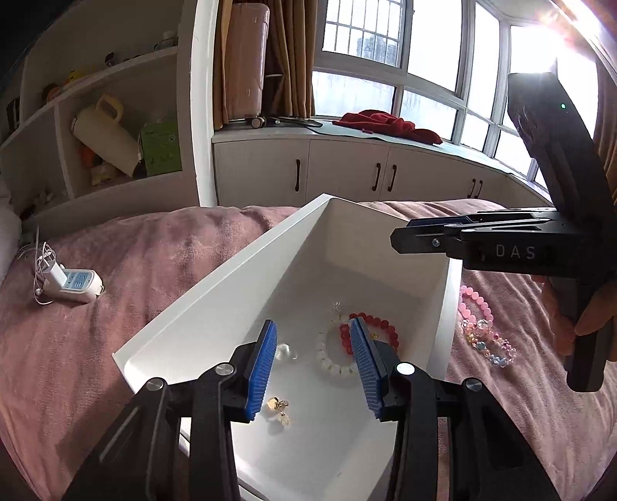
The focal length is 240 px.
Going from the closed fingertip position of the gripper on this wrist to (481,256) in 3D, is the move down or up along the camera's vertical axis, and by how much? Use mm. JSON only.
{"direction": "up", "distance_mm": 39}

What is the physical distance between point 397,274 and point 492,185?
4.814ft

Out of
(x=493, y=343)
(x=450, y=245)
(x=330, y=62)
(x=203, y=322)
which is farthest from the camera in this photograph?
(x=330, y=62)

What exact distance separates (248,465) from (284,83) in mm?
1287

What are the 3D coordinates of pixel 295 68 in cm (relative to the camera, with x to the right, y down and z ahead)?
(-7.7, -96.6, 85.9)

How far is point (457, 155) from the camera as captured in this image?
989mm

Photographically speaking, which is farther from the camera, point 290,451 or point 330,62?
point 330,62

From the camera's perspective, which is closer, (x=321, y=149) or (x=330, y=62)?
(x=321, y=149)

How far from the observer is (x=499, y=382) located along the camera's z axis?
0.189 m

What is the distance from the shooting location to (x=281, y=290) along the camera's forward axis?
10.32 inches

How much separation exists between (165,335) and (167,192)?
457mm

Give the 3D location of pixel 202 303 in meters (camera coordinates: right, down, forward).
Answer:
(-0.080, 0.027, 0.160)

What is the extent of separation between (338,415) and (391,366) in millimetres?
145

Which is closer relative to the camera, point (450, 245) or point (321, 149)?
point (450, 245)

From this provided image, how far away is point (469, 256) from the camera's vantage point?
0.302 feet

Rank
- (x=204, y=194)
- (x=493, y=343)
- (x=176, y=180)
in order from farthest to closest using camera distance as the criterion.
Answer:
(x=204, y=194)
(x=176, y=180)
(x=493, y=343)

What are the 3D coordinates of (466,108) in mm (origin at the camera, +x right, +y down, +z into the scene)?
(1309, -1328, 1340)

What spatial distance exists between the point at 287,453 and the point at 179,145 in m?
0.556

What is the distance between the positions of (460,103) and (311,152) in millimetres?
1605

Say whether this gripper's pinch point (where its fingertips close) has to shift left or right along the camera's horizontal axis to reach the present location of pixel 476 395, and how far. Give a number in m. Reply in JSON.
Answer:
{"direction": "right", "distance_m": 0.056}

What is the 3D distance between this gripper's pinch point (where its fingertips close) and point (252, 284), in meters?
0.098

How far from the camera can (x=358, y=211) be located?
0.925 feet

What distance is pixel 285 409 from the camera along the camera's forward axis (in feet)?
0.610

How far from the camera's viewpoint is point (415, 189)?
104.5 centimetres

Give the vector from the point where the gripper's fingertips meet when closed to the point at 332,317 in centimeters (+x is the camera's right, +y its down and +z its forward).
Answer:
(2.5, 2.4, 13.9)

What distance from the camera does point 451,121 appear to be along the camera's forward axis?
146.4 cm

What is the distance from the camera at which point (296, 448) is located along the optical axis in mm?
159
